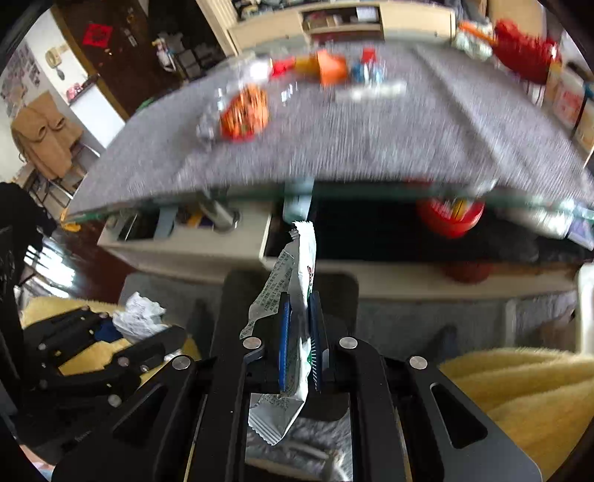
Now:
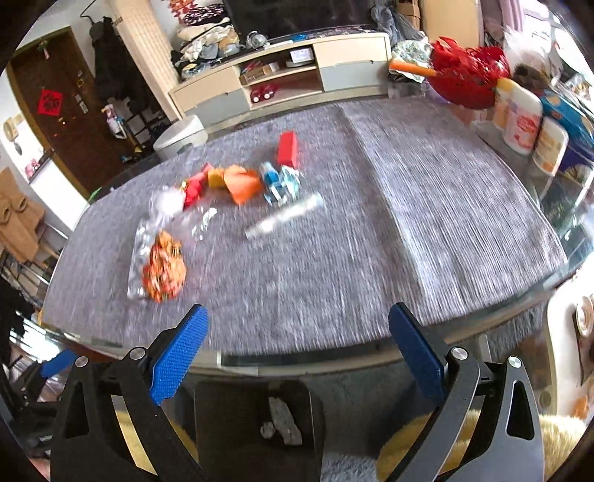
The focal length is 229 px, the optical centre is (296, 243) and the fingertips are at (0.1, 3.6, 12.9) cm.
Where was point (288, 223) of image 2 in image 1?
[375, 96]
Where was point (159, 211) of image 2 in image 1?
[245, 74]
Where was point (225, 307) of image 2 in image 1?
[311, 142]
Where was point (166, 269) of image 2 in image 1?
[252, 107]
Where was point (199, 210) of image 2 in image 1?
[284, 81]
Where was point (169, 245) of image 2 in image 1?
[258, 90]
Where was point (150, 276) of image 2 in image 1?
[233, 112]
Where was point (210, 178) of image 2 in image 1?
[298, 61]
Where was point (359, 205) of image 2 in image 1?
[437, 96]
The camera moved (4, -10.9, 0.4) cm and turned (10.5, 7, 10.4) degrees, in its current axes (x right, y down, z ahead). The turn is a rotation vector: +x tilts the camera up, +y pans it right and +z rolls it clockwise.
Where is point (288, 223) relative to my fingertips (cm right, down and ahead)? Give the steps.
Same point in image 1: (375, 96)
Lens distortion: too large to triangulate
Depth ≈ 22.8 cm
Right of the camera = (x - centre x) · depth / focal length = (288 - 296) · 22.8 / 229 = -0.8 cm
Down from the camera = (y - centre y) · depth / focal length = (223 - 243) · 22.8 / 229 = -2.0 cm
From the fingertips = (right, down, depth) - fingertips = (-0.8, -2.0, 22.8) - (0.1, 3.6, 12.9) = (-0.9, -5.6, 9.9) cm
Between the fingers? no
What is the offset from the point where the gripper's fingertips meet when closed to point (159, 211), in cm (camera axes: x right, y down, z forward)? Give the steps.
Same point in image 1: (245, 74)
Lens distortion: too large to triangulate
Depth ≈ 23.2 cm
Right of the camera ≈ -16.0 cm
Down from the camera ≈ -3.8 cm
From the fingertips = (right, down, depth) - fingertips = (-16.0, -3.8, 23.2) - (0.1, 3.6, 12.9) = (-16.1, -7.4, 10.3) cm
Between the fingers? no
